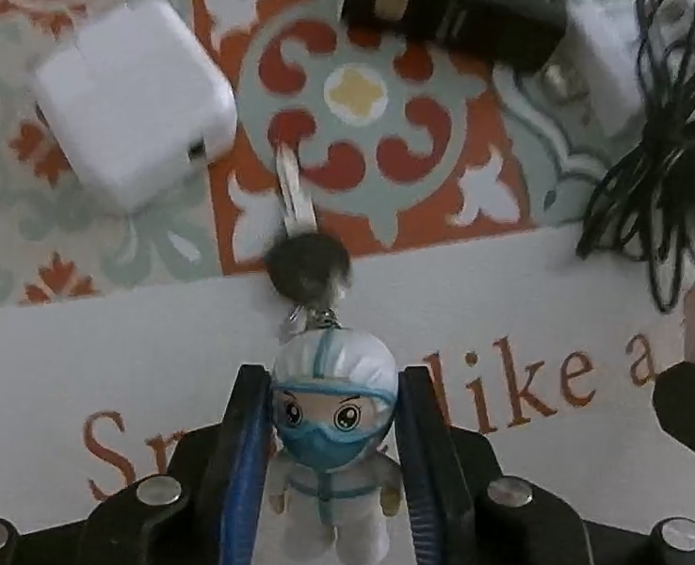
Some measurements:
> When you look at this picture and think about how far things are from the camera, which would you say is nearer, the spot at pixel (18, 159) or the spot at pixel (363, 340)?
The spot at pixel (363, 340).
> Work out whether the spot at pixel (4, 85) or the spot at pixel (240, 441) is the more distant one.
The spot at pixel (4, 85).
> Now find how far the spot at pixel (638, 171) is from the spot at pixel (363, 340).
Approx. 106mm.
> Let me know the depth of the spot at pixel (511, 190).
Approx. 171mm.
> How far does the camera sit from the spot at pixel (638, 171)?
Approx. 159mm.
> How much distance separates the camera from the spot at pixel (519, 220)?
Approx. 170mm.
